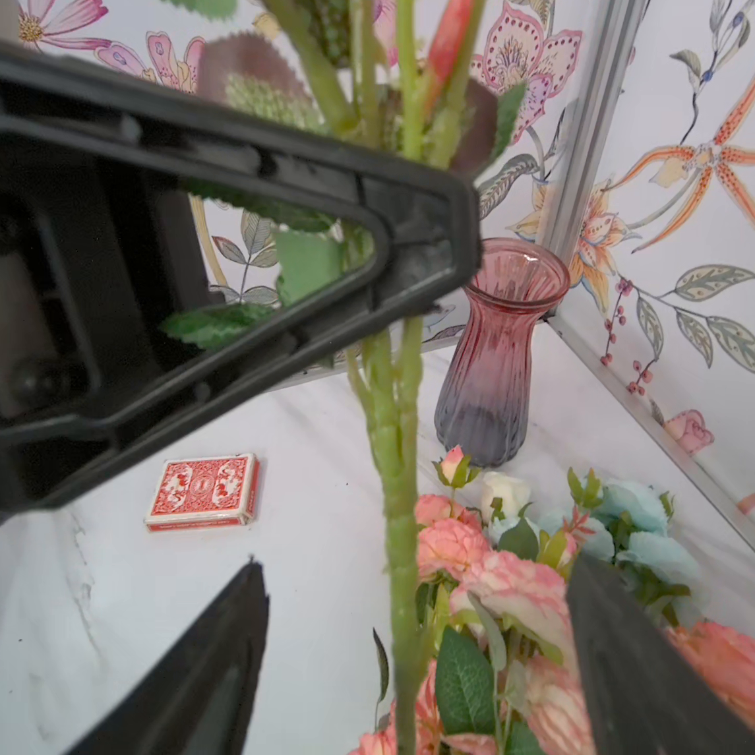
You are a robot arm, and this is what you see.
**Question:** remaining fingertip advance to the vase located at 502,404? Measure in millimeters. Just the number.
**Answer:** 294

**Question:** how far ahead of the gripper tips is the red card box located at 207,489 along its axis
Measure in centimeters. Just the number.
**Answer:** 26.8

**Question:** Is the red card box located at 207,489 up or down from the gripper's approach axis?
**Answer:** down

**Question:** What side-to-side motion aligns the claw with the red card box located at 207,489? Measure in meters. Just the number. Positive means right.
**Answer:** -0.208

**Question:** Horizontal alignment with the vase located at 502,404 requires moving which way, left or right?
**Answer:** right

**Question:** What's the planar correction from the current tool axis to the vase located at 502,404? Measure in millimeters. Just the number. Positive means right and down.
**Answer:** 81, 151

